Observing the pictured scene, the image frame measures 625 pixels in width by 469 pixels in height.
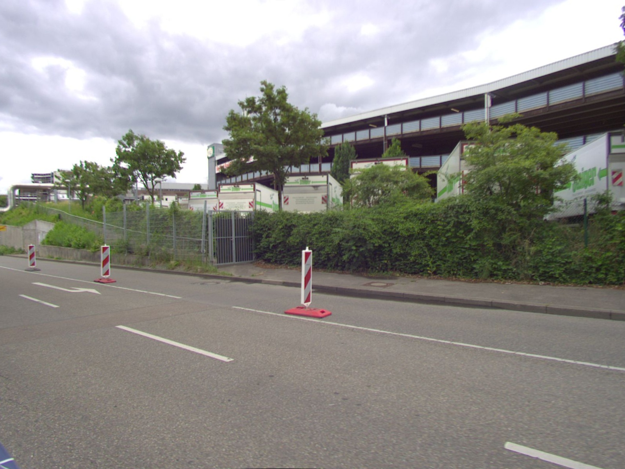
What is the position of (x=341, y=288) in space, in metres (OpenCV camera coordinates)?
(0.81, 1.47, 10.97)

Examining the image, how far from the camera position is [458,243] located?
40.0 feet

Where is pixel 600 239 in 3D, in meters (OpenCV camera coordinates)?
(7.16, 0.12, 10.31)

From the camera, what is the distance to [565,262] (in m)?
10.6

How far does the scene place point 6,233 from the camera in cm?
4271

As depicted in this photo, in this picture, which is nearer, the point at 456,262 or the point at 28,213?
the point at 456,262

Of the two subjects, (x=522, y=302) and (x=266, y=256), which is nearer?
(x=522, y=302)

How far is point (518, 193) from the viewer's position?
1171cm

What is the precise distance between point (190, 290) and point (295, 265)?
5703 mm

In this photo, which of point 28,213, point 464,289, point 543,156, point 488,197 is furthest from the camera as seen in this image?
point 28,213

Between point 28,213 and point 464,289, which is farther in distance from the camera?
point 28,213

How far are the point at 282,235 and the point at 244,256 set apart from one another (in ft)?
7.06

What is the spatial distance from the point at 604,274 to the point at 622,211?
60.8 inches

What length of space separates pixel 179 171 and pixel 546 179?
24237 mm

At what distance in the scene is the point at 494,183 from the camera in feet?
40.6

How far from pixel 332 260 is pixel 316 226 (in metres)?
1.38

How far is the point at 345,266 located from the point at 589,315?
7.88 metres

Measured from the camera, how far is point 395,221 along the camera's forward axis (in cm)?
1306

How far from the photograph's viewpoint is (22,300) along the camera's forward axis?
8.61m

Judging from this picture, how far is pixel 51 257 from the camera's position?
27007 millimetres

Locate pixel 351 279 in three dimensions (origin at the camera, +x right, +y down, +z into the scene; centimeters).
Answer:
(116, 132, 1186)

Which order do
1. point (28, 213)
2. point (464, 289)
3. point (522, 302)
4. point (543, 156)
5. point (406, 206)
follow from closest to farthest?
point (522, 302) < point (464, 289) < point (543, 156) < point (406, 206) < point (28, 213)

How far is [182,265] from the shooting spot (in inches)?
634
